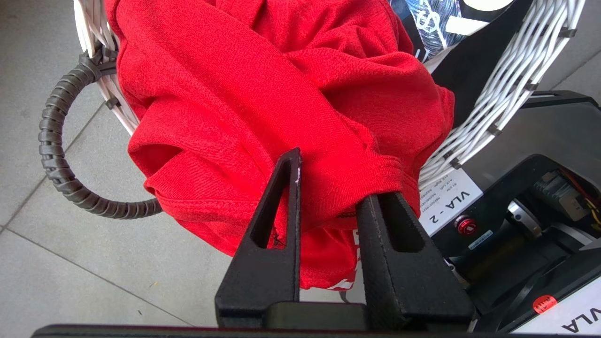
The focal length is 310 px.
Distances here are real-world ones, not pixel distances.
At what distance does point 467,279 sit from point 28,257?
2.938ft

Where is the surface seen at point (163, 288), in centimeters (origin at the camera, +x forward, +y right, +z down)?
(75.6, -34.1, 29.0)

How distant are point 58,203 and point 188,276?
1.052 feet

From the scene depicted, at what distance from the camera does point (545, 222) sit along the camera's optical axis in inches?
19.78

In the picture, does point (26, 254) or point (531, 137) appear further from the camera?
point (26, 254)

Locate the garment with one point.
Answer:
(263,107)

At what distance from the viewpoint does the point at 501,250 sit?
49.4cm

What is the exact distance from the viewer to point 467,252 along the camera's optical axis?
47.2 cm

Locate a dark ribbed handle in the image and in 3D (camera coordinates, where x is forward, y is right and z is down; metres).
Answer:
(56, 150), at (0.185, -0.149, -0.014)

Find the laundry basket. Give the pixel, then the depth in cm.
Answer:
[511, 88], 25.9 cm

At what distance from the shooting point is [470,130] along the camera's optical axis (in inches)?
11.00

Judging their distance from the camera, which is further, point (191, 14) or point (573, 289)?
point (573, 289)

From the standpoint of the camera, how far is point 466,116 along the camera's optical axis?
0.930ft

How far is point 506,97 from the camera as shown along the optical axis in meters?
0.260

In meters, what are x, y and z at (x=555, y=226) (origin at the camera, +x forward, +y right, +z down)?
(0.374, 0.316, 0.066)

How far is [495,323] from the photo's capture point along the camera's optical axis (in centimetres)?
30.3

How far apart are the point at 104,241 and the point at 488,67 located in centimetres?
77.4

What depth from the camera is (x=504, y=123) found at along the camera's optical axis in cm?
25.8

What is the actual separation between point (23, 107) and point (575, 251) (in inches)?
33.42

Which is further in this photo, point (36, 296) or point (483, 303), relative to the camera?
point (36, 296)
